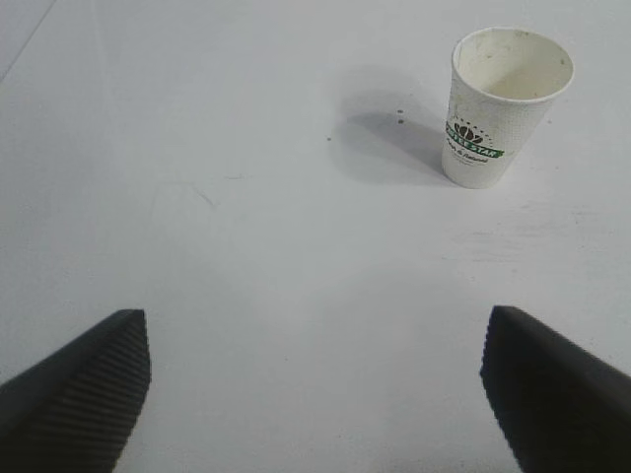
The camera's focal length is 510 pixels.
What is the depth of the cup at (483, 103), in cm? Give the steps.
Real size ~ 12.2 cm
Endpoints: (441, 161), (536, 33)
Size in pixels = sqrt((536 - 441)**2 + (161 - 33)**2) = 159 px
Distance = focal length * real size / size in pixels = 510 * 12.2 / 159 = 39.1 cm
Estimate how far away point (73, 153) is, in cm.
47.0
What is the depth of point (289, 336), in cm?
37.2
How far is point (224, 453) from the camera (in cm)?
32.8
